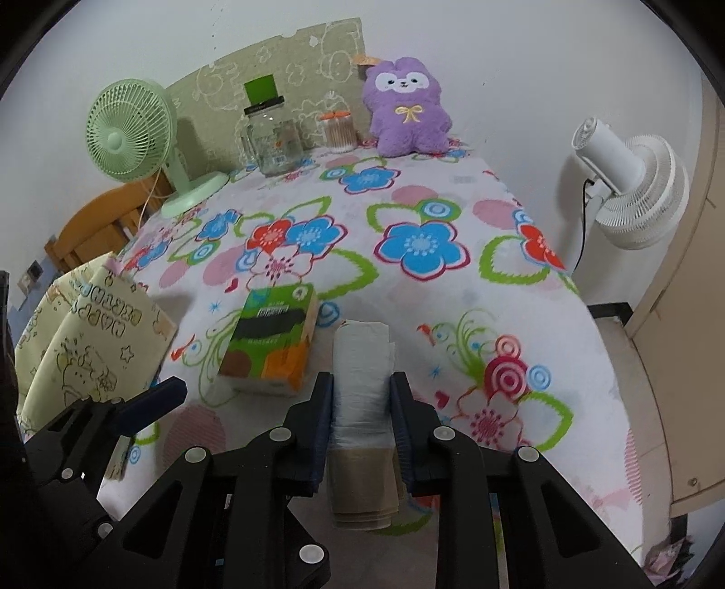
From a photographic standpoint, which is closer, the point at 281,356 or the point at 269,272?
the point at 281,356

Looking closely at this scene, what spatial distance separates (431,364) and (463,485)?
10.5cm

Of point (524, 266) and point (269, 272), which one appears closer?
point (524, 266)

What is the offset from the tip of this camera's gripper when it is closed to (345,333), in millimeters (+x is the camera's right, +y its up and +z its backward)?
(-8, 26, -2)

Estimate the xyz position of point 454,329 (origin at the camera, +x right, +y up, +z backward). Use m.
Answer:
(0.060, -0.012, -0.171)

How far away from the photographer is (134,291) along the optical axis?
0.167 m

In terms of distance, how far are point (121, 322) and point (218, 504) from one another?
0.571 feet

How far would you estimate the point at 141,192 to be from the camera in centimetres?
53.4

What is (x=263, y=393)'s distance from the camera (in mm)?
160

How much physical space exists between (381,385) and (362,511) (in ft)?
0.178

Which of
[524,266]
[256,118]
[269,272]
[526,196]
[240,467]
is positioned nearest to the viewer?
[240,467]

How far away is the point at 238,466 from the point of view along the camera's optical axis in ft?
0.220

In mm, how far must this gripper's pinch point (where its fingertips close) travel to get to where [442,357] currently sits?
58

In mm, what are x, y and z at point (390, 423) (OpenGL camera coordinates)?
(13, -47, -109)

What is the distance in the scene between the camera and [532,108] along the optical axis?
1.297ft

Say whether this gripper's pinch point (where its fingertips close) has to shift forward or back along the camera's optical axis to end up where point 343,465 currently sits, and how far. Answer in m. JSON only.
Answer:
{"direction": "back", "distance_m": 0.032}

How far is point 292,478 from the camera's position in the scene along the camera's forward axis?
0.064 meters

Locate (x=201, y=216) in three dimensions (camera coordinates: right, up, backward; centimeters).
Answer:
(-26.7, 15.7, -39.6)

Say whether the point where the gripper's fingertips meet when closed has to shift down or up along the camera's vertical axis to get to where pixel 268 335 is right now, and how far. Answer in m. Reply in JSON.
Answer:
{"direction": "up", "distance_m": 0.021}

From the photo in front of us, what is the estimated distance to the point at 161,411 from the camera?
122 mm

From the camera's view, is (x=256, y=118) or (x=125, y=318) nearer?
(x=125, y=318)

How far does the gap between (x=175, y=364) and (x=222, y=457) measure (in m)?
0.166

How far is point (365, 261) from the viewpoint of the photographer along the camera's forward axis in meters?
0.230

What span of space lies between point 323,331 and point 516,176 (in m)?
0.614

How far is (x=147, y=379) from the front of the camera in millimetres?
175

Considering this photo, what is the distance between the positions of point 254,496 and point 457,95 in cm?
63.6

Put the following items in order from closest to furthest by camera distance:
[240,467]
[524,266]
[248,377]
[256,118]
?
1. [240,467]
2. [248,377]
3. [524,266]
4. [256,118]
